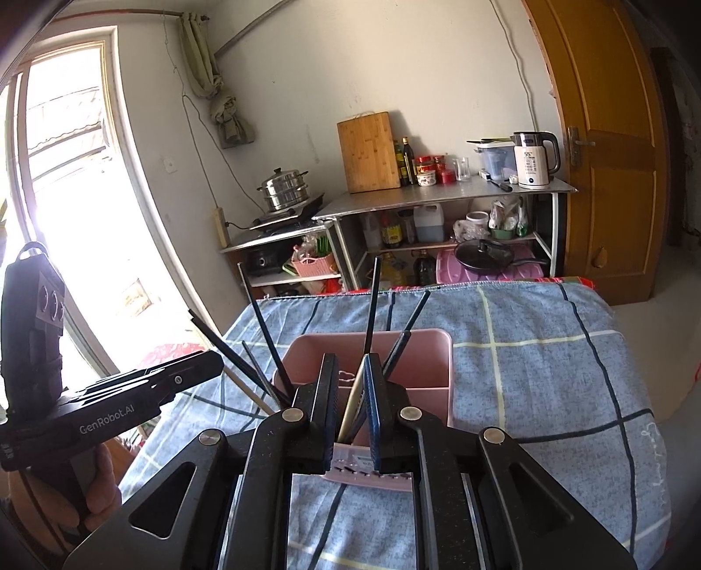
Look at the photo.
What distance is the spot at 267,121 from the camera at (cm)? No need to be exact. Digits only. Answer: 140
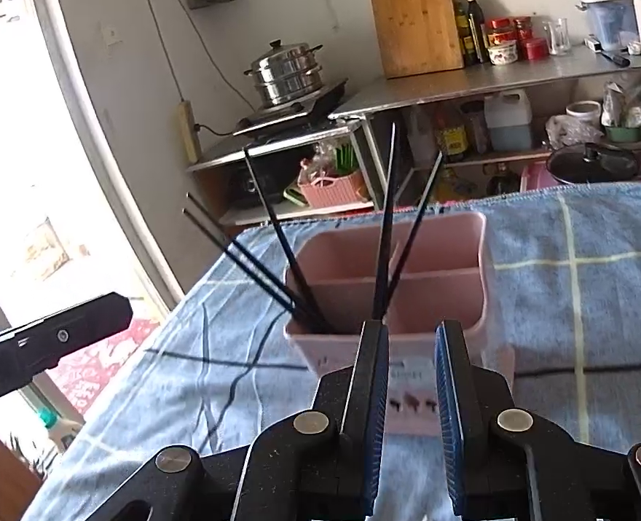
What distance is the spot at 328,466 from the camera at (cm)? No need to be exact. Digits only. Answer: 8
